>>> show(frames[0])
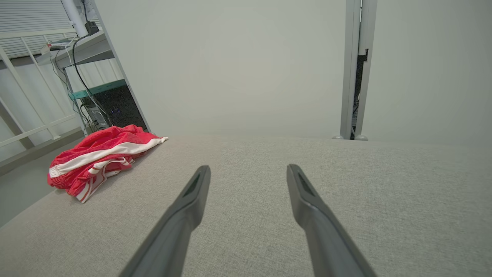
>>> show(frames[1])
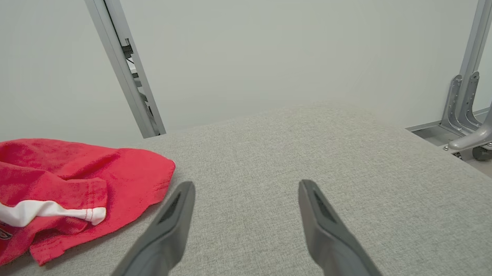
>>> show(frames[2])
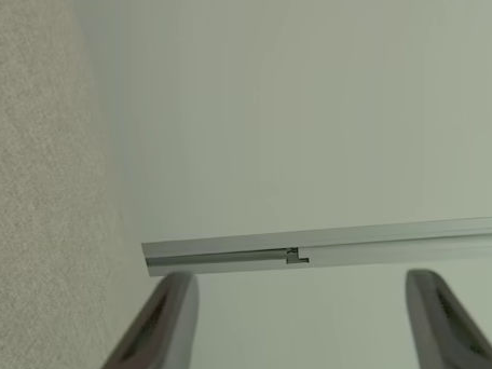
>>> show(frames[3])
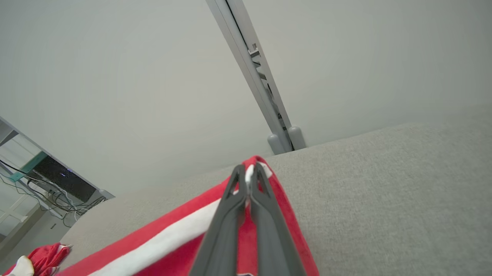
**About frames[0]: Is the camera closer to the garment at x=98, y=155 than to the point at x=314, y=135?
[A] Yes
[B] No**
A

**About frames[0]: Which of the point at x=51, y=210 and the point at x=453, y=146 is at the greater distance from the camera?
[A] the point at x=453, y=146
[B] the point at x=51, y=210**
B

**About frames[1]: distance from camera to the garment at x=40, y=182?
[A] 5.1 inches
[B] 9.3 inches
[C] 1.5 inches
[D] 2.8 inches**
B

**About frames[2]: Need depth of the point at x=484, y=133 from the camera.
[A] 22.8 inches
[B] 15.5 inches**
A

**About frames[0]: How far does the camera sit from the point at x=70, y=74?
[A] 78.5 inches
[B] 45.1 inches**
B

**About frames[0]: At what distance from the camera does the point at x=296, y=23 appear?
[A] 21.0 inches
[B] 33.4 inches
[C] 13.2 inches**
A

